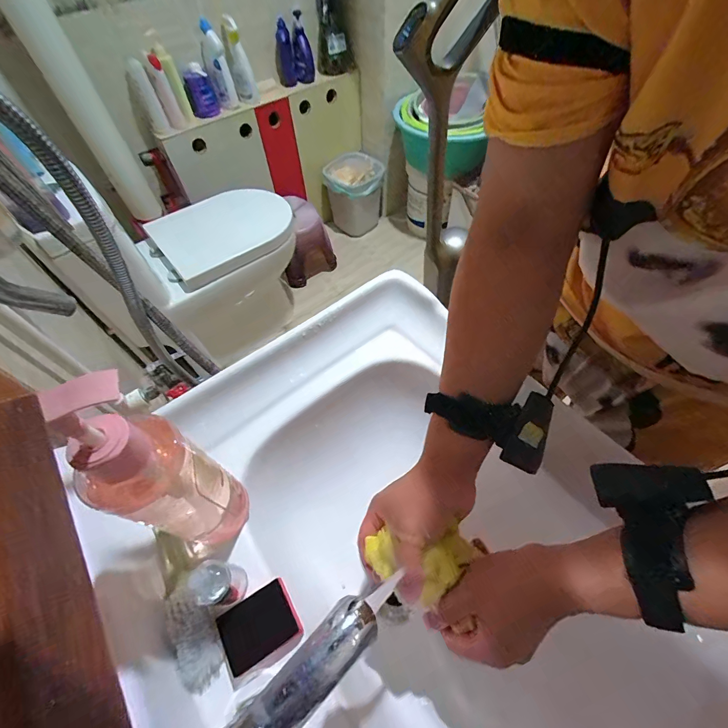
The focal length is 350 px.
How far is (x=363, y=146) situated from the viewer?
5.830 ft

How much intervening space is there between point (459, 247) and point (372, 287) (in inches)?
18.45

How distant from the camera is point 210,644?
30.1cm

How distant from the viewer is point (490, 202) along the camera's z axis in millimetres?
303

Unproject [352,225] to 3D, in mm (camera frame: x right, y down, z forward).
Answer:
(-61, -735, 1878)

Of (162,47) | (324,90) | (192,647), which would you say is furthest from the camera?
(324,90)

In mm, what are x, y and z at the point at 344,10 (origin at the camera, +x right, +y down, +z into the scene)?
(-69, -1241, 1242)

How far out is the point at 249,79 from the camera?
1259mm

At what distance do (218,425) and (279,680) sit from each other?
0.884 ft

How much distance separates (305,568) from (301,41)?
5.538ft

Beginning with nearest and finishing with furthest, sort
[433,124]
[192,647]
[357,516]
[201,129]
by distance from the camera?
[192,647], [357,516], [433,124], [201,129]

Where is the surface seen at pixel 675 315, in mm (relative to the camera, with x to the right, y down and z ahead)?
(236, -37, 268)

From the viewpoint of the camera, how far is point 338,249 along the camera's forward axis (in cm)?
184.0

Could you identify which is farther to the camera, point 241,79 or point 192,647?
point 241,79

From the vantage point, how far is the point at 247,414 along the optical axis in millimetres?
433

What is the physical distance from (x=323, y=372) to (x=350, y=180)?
148.4 centimetres

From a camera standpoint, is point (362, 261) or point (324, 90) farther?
point (362, 261)

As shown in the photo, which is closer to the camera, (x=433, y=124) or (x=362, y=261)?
(x=433, y=124)

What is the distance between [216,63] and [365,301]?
1.157 m

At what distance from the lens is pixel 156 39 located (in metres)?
0.998

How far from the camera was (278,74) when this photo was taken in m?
1.413

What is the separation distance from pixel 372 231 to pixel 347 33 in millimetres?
790

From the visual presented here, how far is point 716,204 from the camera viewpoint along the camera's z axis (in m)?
0.214
